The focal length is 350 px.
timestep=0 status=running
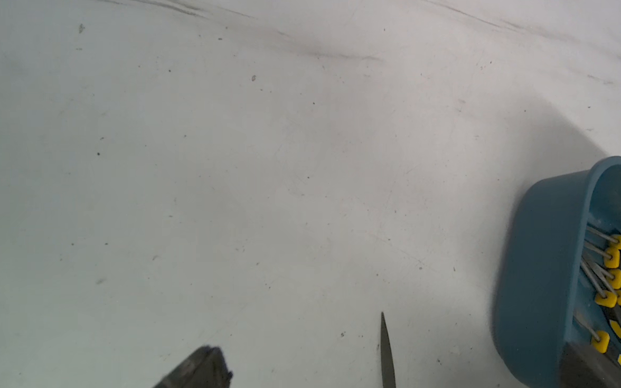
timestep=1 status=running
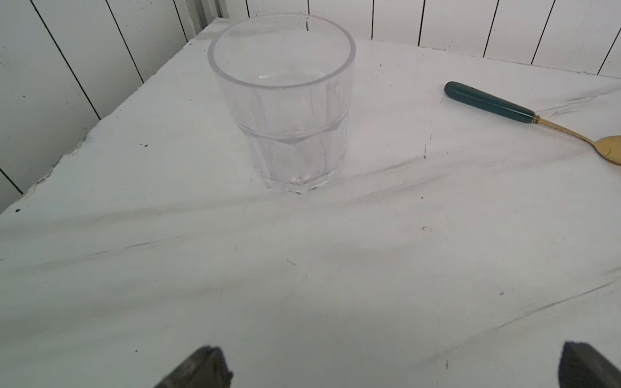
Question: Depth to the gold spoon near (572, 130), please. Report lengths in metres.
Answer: 0.275m

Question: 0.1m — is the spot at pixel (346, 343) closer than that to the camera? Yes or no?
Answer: No

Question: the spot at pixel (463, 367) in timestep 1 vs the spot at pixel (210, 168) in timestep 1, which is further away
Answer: The spot at pixel (210, 168) in timestep 1

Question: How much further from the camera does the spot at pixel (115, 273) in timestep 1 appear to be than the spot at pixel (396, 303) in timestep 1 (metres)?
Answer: 0.031m

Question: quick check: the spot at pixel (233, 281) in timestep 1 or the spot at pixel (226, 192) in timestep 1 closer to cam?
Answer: The spot at pixel (233, 281) in timestep 1

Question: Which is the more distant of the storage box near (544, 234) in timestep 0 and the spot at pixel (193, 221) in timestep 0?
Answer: The storage box near (544, 234) in timestep 0

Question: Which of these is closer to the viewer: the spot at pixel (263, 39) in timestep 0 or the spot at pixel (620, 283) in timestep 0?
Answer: The spot at pixel (263, 39) in timestep 0

